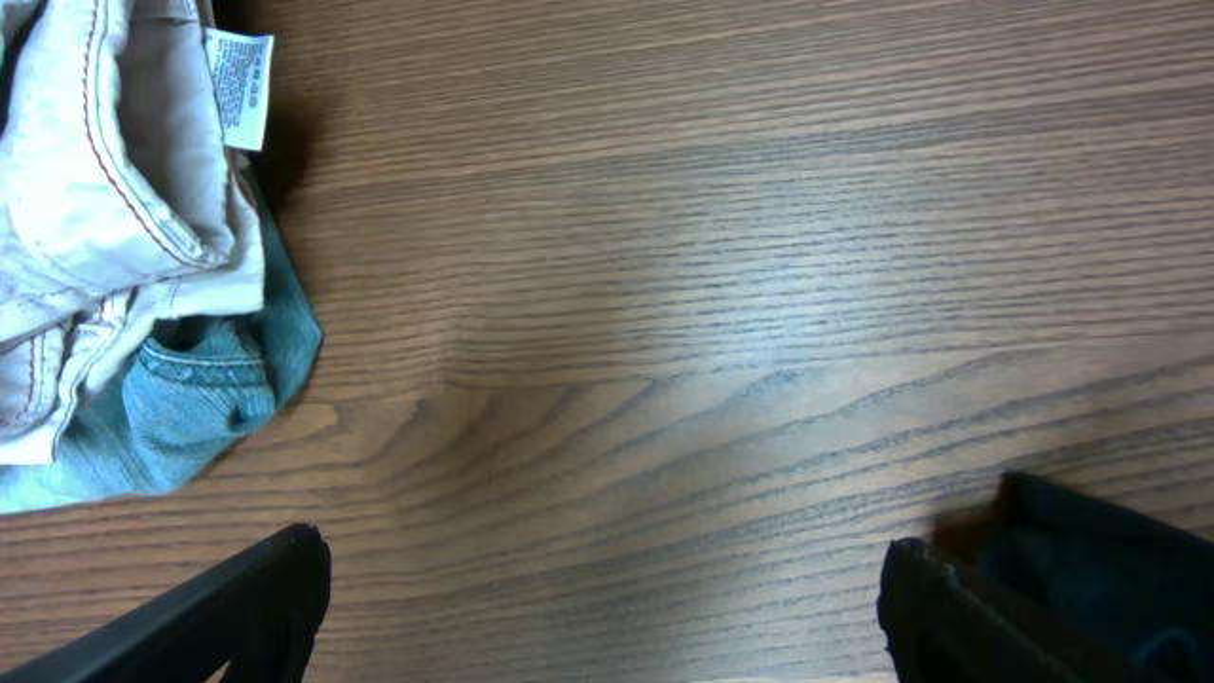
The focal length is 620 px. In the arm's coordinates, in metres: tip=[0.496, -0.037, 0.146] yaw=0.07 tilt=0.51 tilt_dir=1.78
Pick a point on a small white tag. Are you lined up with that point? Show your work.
Small white tag: at (238, 54)
Spot straight below the gripper: (635, 445)
Gap right in the image ≈ -0.127 m
Gap up in the image ≈ 0.130 m
Image right, in the arm's axes = (cos(yaw), sin(yaw)) = (cos(0.07), sin(0.07)) = (0.998, 0.070)
Image up, in the arm's axes = (-sin(yaw), cos(yaw)) = (-0.070, 0.998)
Move = gap right * image right + gap up * image up = -0.127 * (0.998, 0.070) + 0.130 * (-0.070, 0.998) = (-0.136, 0.121) m
Target = tip + move = (0.496, -0.037) + (-0.136, 0.121) = (0.360, 0.084) m
Distance to move = sqrt((-0.136)^2 + 0.121^2) = 0.182 m
Lined up (within 0.02 m)? 0.182 >= 0.02, so no
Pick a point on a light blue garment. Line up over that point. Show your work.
Light blue garment: at (217, 370)
Spot straight below the gripper: (635, 445)
Gap right in the image ≈ -0.138 m
Gap up in the image ≈ 0.028 m
Image right, in the arm's axes = (cos(yaw), sin(yaw)) = (cos(0.07), sin(0.07)) = (0.998, 0.070)
Image up, in the arm's axes = (-sin(yaw), cos(yaw)) = (-0.070, 0.998)
Move = gap right * image right + gap up * image up = -0.138 * (0.998, 0.070) + 0.028 * (-0.070, 0.998) = (-0.140, 0.018) m
Target = tip + move = (0.496, -0.037) + (-0.140, 0.018) = (0.356, -0.019) m
Distance to move = sqrt((-0.140)^2 + 0.018^2) = 0.141 m
Lined up to begin with (within 0.02 m)? 0.141 >= 0.02, so no
